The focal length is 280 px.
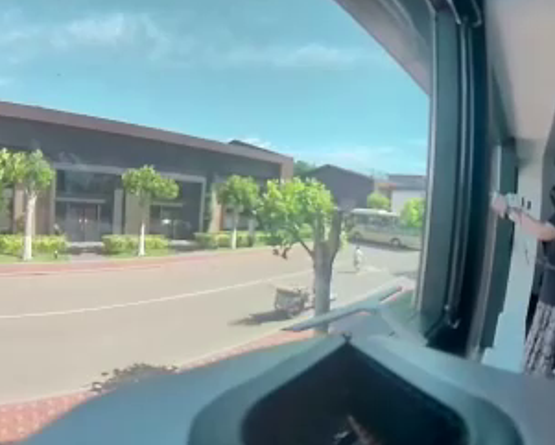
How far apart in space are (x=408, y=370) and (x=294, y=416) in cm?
3.7

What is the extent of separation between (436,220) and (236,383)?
1.847ft

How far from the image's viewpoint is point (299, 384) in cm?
7.8

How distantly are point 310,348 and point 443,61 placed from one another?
25.70 inches

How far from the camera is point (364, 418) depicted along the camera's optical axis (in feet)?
0.30

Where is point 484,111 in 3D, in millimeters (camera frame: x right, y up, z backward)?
(429, 237, -465)

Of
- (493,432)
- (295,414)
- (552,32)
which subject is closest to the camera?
(493,432)

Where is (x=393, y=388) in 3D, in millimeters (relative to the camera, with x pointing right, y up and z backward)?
(33, -51, -74)

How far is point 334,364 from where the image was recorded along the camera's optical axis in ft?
0.30

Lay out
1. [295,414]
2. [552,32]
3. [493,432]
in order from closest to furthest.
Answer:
[493,432]
[295,414]
[552,32]

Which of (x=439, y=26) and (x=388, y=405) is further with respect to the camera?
(x=439, y=26)

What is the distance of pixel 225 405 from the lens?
6.5 centimetres

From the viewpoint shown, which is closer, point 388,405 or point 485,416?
point 485,416

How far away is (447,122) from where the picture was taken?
495mm

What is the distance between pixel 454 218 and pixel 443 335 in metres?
0.25

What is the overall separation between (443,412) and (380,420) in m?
0.03

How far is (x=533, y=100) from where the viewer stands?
837 millimetres

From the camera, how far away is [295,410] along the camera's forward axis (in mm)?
77

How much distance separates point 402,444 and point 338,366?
0.03 meters

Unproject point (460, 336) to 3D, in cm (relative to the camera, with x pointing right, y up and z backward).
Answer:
(39.3, -26.3, -51.5)

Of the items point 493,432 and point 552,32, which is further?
point 552,32

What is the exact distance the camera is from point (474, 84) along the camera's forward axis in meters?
0.47

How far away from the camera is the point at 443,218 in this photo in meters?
0.51
